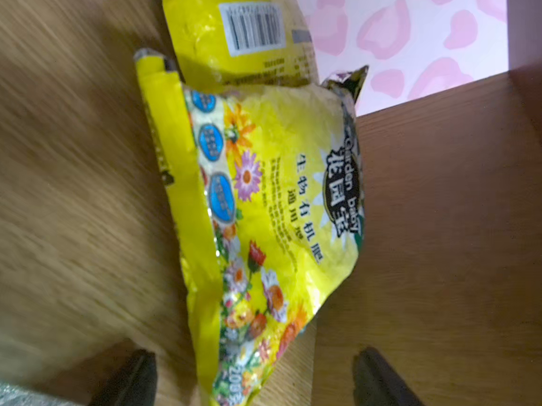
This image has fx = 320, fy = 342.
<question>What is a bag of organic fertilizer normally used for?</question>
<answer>It is used to feed plants and enrich the soil.</answer>
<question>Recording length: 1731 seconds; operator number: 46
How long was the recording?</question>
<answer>The recording was 1731 seconds long.</answer>
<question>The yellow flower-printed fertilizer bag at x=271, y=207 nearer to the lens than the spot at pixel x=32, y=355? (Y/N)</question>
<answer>N</answer>
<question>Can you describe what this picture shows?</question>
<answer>Shiny yellow printed packets, the nearest decorated with colorful flowers and Chinese text, lie on a brown wood-look surface near a pink and white patterned item.</answer>
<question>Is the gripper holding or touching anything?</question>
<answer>No, the dark gripper tips at the bottom edge are open and not holding anything.</answer>
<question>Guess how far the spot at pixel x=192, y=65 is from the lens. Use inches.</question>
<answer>4.6 inches</answer>
